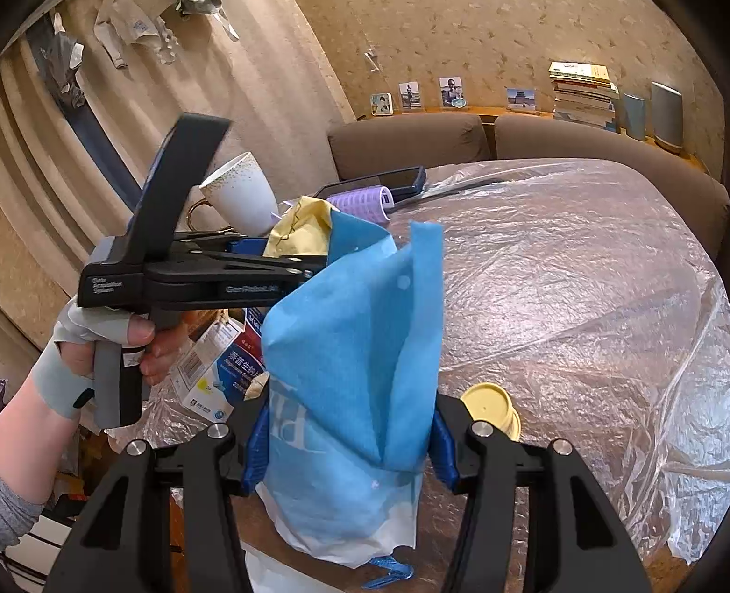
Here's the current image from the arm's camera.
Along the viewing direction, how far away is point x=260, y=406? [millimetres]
87 mm

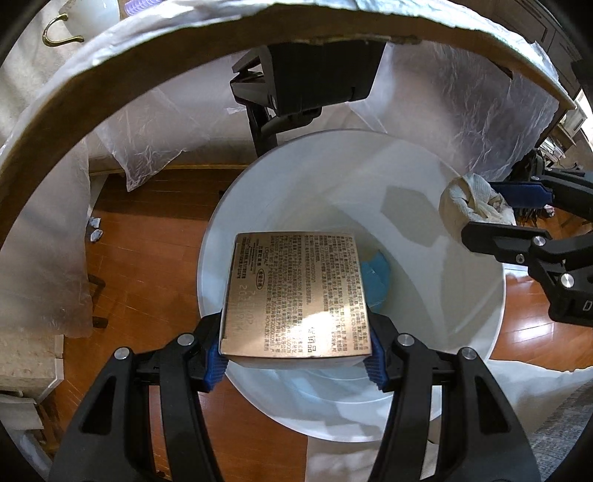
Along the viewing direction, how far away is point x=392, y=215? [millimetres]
269 mm

